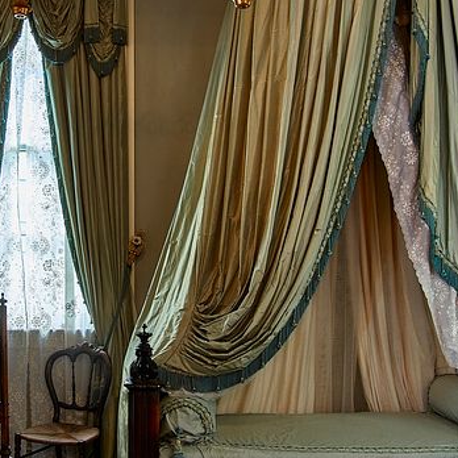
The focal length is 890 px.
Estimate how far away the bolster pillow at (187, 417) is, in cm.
385.7
